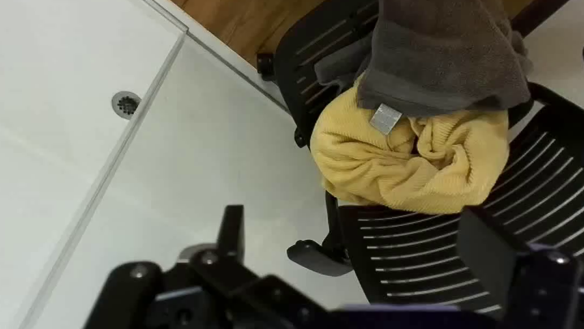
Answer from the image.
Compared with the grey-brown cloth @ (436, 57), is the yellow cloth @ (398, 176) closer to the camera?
No.

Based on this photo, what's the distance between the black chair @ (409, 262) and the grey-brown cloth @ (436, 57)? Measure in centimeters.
40 cm.

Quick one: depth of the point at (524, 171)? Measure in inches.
32 in.

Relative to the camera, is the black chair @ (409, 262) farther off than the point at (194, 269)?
Yes.

